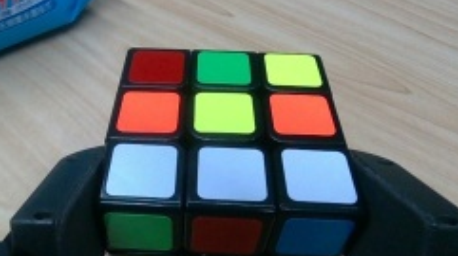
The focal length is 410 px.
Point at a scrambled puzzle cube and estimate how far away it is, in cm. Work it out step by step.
Location: (230, 200)
Opposite edges: (105, 180), (354, 188)
Apparent size = √((354 - 105)² + (188 - 180)²) = 249 px
Actual size ≈ 4.9 cm
Distance = focal length × actual size / apparent size = 410 × 4.9 / 249 = 8.1 cm
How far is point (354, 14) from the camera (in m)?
0.230
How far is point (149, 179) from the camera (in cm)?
8.2
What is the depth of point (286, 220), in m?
0.079
